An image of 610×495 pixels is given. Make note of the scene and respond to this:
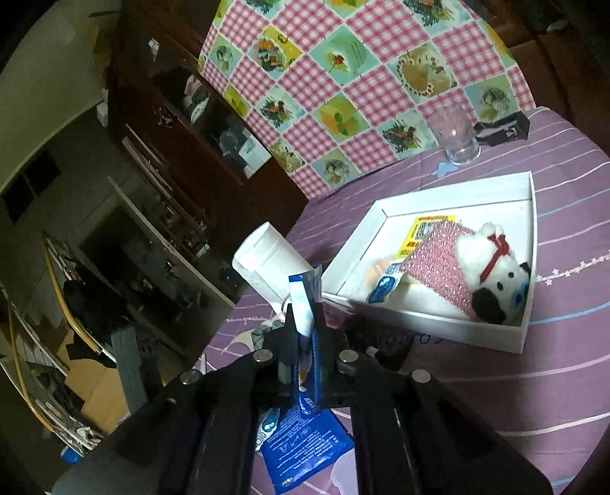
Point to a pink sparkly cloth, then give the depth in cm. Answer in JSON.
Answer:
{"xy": [439, 259], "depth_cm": 20.1}

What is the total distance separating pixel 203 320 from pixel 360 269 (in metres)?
2.885

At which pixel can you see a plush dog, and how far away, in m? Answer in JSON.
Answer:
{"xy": [496, 282], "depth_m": 0.128}

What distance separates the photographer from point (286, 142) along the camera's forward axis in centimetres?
65.9

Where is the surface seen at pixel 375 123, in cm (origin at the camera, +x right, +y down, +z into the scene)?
(17.8, -31.1, 49.0)

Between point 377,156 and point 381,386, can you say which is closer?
point 381,386

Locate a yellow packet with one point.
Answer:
[424,229]

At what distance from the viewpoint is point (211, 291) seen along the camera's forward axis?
2.210 metres

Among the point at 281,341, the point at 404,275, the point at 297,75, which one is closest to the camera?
the point at 281,341

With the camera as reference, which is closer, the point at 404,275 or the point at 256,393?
the point at 256,393

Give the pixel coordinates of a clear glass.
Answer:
(456,133)

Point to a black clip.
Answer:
(503,128)

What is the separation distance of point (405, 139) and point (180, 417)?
2.052ft

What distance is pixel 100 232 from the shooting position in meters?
2.147

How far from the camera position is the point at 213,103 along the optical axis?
772 mm

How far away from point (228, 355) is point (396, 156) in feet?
2.043

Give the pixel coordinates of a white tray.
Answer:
(532,229)

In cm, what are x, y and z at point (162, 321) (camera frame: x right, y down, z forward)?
(-196.8, 99.1, 278.9)

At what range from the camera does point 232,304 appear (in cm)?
228.0

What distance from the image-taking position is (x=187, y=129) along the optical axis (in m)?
0.843

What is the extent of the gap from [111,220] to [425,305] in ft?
10.841

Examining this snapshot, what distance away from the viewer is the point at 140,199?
2.217 meters

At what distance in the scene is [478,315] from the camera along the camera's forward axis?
0.439 feet
